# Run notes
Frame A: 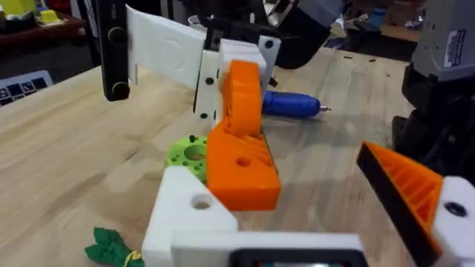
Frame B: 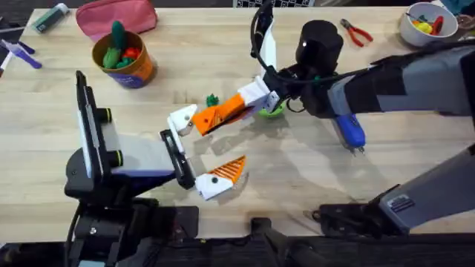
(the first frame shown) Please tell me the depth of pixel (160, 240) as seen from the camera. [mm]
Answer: Roughly 96mm.
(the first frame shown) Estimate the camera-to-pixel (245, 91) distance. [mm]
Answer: 174mm from the camera.
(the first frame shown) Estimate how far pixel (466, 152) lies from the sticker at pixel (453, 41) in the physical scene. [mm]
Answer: Approximately 150mm.
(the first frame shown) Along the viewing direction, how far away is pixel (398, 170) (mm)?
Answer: It's roughly 129mm from the lens.
